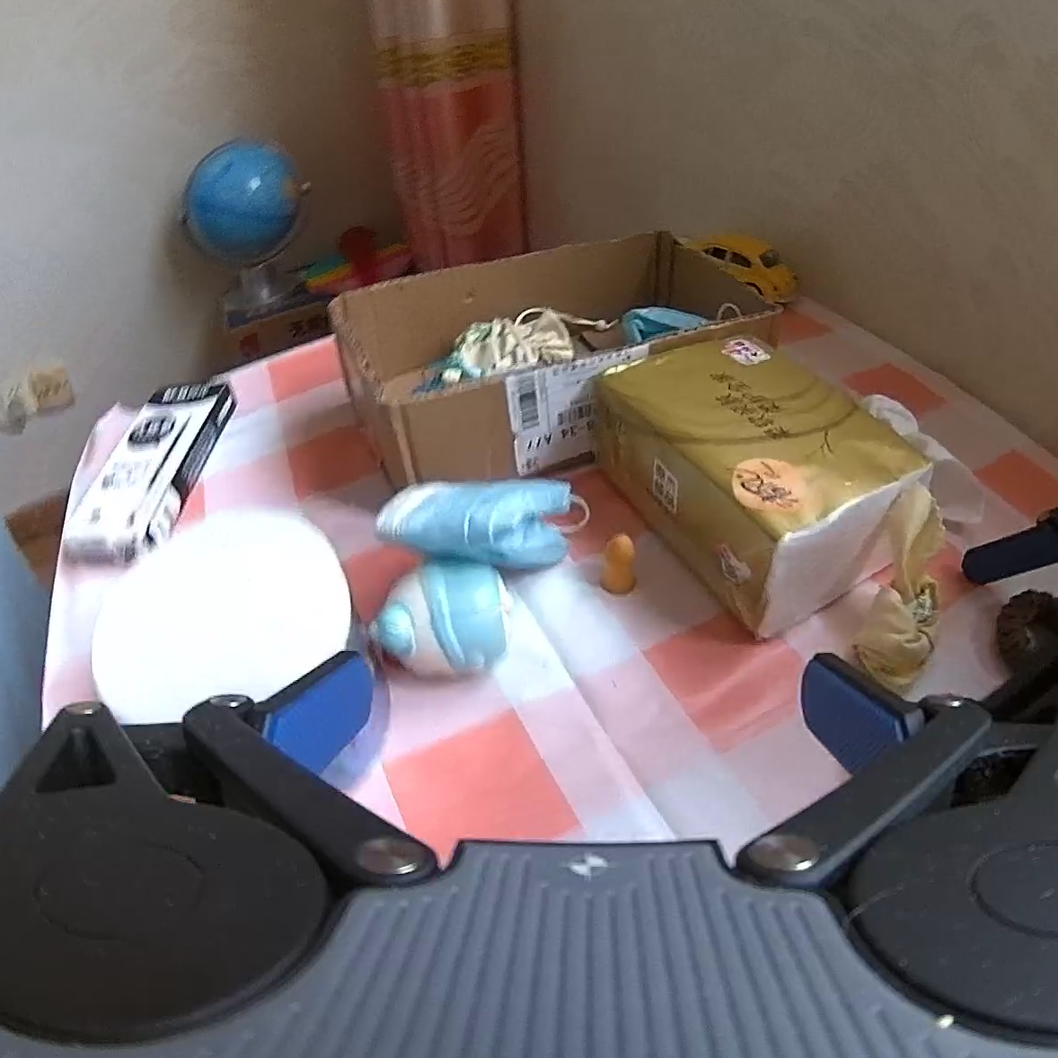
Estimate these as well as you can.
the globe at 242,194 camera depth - 85.6 centimeters
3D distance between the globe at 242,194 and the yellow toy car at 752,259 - 80.4 centimeters
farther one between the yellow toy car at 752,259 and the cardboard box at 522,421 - the yellow toy car
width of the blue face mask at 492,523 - 2.9 centimeters
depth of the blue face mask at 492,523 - 23.0 centimeters
